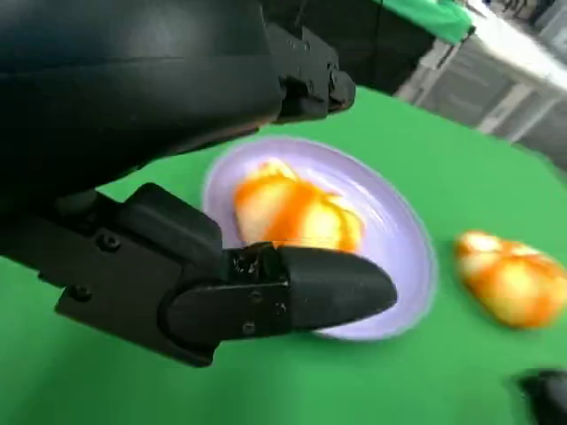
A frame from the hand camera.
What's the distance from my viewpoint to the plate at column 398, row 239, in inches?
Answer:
The plate at column 398, row 239 sits about 12.4 inches away.
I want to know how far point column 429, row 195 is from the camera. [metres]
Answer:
0.402 metres.
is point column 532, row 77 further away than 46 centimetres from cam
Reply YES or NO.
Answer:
YES
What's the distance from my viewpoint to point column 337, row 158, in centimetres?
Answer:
34.5 centimetres or so.
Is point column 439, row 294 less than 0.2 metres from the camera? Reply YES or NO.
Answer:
NO
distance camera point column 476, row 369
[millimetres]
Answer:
260 millimetres or so.
